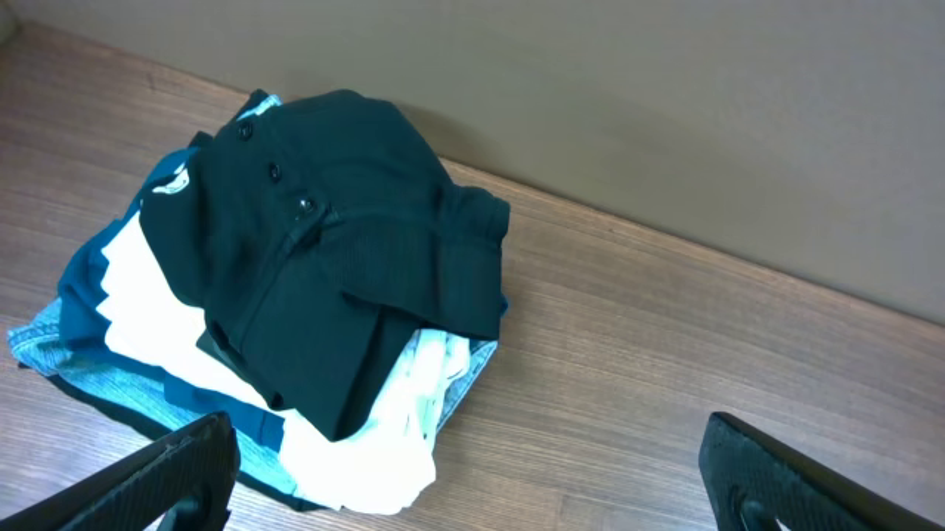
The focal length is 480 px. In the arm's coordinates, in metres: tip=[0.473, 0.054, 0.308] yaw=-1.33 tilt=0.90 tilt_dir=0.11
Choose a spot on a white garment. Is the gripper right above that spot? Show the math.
White garment: at (365, 472)
Going straight down, the gripper lands at: (408, 468)
Gap right in the picture: about -0.025 m
Gap up in the picture: about -0.003 m
Picture right, in the arm's axes = (cos(yaw), sin(yaw)) = (cos(-1.33), sin(-1.33)) = (0.238, -0.971)
Picture up, in the arm's axes = (-sin(yaw), cos(yaw)) = (0.971, 0.238)
Move = gap right * picture right + gap up * picture up = -0.025 * (0.238, -0.971) + (-0.003) * (0.971, 0.238) = (-0.009, 0.024) m
Target = tip + move = (0.473, 0.054) + (-0.009, 0.024) = (0.464, 0.078) m
Distance to move = sqrt((-0.009)^2 + 0.024^2) = 0.026 m
Lined up (within 0.02 m)? 0.026 >= 0.02, so no
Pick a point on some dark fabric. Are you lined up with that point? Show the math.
Dark fabric: at (327, 244)
Going straight down, the gripper lands at: (408, 468)
Gap right in the picture: about -0.056 m
Gap up in the picture: about 0.112 m
Picture right, in the arm's axes = (cos(yaw), sin(yaw)) = (cos(-1.33), sin(-1.33)) = (0.238, -0.971)
Picture up, in the arm's axes = (-sin(yaw), cos(yaw)) = (0.971, 0.238)
Move = gap right * picture right + gap up * picture up = -0.056 * (0.238, -0.971) + 0.112 * (0.971, 0.238) = (0.095, 0.081) m
Target = tip + move = (0.473, 0.054) + (0.095, 0.081) = (0.568, 0.135) m
Distance to move = sqrt(0.095^2 + 0.081^2) = 0.125 m
Lined up (within 0.02 m)? 0.125 >= 0.02, so no
